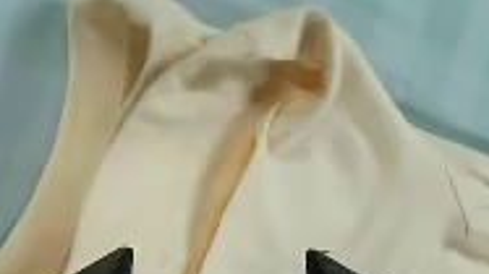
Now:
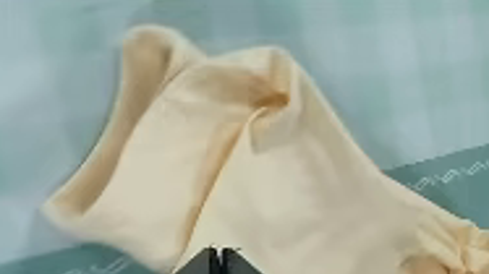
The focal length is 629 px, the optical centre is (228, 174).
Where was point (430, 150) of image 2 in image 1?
out of view
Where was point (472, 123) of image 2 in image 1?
out of view
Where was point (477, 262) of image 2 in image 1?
out of view
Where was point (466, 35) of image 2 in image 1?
out of view
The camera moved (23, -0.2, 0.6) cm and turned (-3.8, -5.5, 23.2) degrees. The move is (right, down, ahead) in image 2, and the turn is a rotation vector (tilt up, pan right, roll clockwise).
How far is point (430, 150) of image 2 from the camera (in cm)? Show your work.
In image 1: out of view, so can't triangulate
Depth by eye ≈ 53.4 cm
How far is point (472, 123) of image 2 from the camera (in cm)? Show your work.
In image 1: out of view, so can't triangulate
Depth by eye ≈ 56.0 cm
